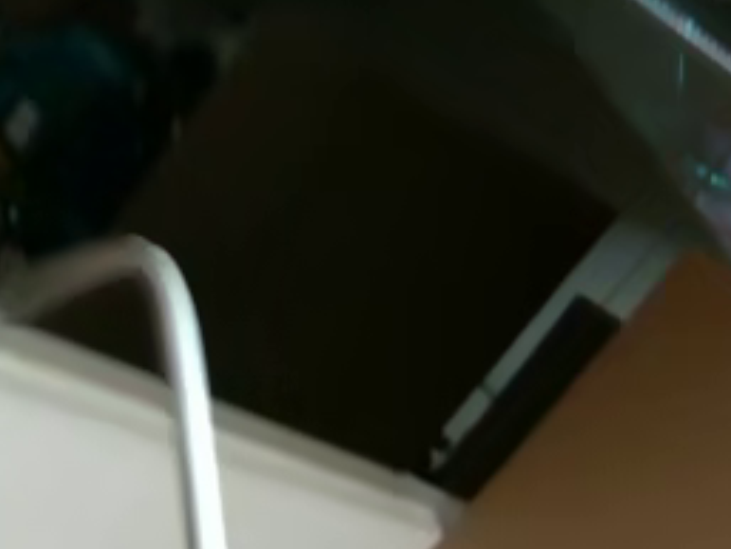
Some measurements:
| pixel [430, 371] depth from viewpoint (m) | 1.3 |
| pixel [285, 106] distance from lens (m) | 1.5 |
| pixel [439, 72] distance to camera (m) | 1.5 |
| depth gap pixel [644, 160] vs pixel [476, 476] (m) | 0.2 |
